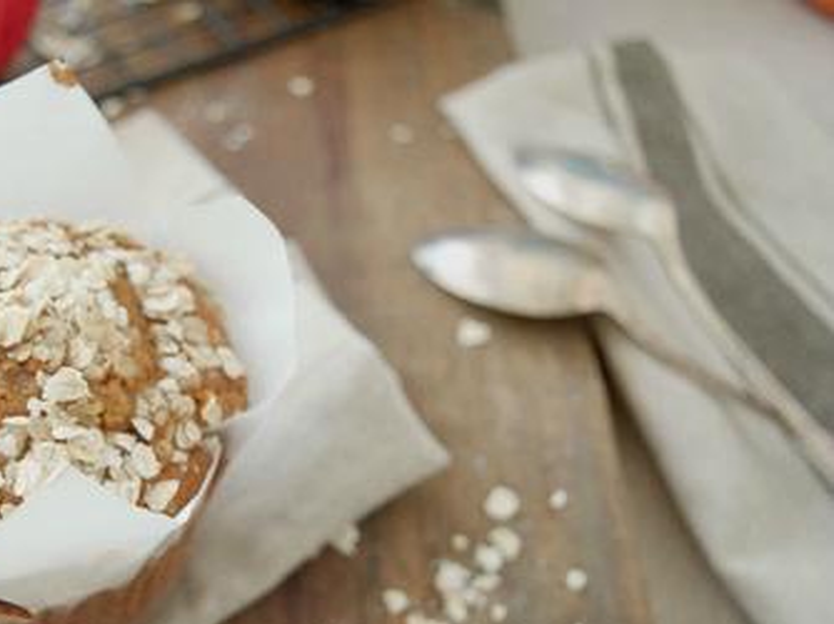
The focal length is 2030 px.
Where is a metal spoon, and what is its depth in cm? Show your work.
Position in the image: (548, 290)
Edge pixels: (433, 238), (775, 410)
Span in the image = sqrt((775 - 433)**2 + (410 - 238)**2) = 383 px
True span ~ 7.9 cm
Distance = focal length * true span / span in the image = 2030 * 7.9 / 383 = 41.9 cm
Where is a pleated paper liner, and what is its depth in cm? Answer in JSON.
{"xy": [11, 622], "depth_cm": 32.4}
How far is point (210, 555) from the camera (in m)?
0.368
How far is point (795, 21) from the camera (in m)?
0.517
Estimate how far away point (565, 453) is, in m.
0.392
